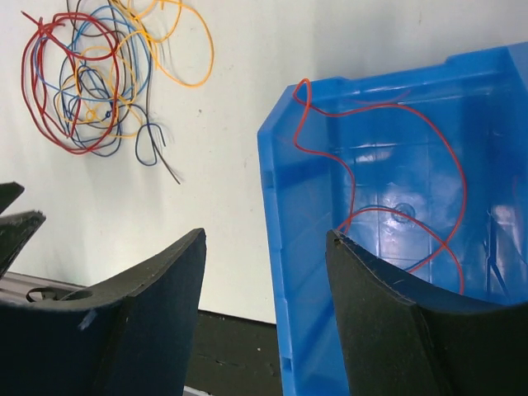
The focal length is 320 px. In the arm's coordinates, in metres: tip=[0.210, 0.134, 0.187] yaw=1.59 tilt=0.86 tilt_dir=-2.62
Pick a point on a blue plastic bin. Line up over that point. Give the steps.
Blue plastic bin: at (473, 95)
Going straight down, the gripper lands at: (357, 193)
Offset right in the picture ≈ 0.085 m
Offset up in the picture ≈ 0.078 m
Picture right, in the arm's axes = (cos(yaw), sin(yaw)) = (cos(1.59), sin(1.59)) = (-0.019, 1.000)
Picture up, in the arm's axes = (-sin(yaw), cos(yaw)) = (-1.000, -0.019)
Move = offset right * picture right + offset up * picture up = 0.085 * (-0.019, 1.000) + 0.078 * (-1.000, -0.019) = (-0.080, 0.084) m
Target = tip + move = (0.210, 0.134) + (-0.080, 0.084) = (0.130, 0.218) m
Length of the move = sqrt((-0.080)^2 + 0.084^2) = 0.116 m
Lined up to begin with (within 0.02 m)? 0.116 >= 0.02, so no
